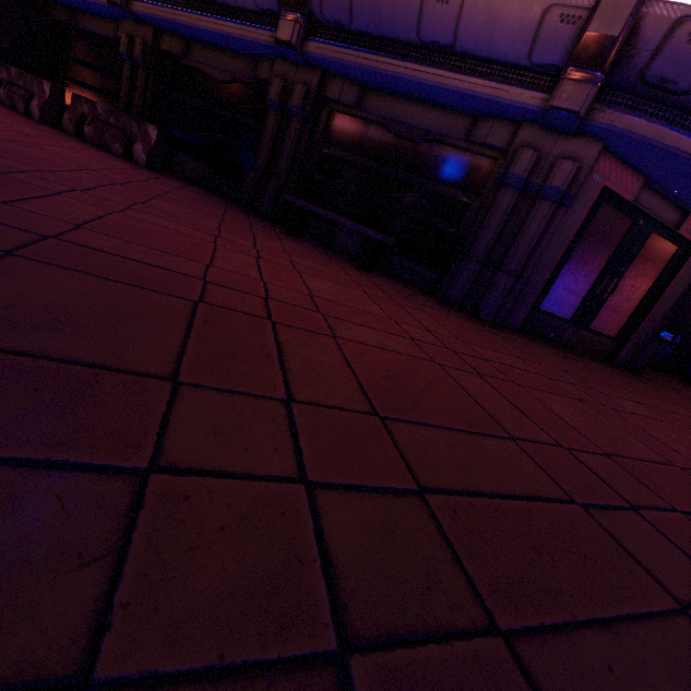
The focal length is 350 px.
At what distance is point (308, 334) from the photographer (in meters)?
2.25

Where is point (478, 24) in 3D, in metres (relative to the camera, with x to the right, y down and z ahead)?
(1.82, -4.40, 4.78)

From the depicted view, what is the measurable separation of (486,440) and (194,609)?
155 cm

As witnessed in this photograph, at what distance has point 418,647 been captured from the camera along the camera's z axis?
2.54 feet

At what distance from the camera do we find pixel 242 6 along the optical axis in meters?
6.59

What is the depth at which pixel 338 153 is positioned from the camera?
7.11 m

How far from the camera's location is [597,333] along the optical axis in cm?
695

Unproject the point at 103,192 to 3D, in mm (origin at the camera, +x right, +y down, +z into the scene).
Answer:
(-2622, -1651, 3757)

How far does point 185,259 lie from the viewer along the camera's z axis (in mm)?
2708

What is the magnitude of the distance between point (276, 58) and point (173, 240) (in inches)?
243

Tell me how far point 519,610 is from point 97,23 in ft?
48.4

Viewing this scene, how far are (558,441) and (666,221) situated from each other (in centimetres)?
641

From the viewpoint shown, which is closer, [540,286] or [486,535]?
[486,535]

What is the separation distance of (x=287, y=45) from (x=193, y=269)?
230 inches

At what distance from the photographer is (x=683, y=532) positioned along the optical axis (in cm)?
175

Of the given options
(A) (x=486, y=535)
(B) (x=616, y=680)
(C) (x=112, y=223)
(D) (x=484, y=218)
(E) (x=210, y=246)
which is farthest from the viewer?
(D) (x=484, y=218)

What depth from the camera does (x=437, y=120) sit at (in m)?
6.14

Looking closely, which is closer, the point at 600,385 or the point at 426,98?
the point at 600,385

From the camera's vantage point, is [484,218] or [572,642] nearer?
[572,642]

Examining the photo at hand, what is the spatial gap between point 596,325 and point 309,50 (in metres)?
7.41

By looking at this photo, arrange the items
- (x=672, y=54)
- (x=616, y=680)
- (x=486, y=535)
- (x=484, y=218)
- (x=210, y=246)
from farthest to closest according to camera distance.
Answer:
(x=484, y=218) → (x=672, y=54) → (x=210, y=246) → (x=486, y=535) → (x=616, y=680)

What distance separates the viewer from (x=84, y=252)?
6.79 ft

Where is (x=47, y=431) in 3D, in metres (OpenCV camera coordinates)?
(-0.78, 0.23, 0.91)
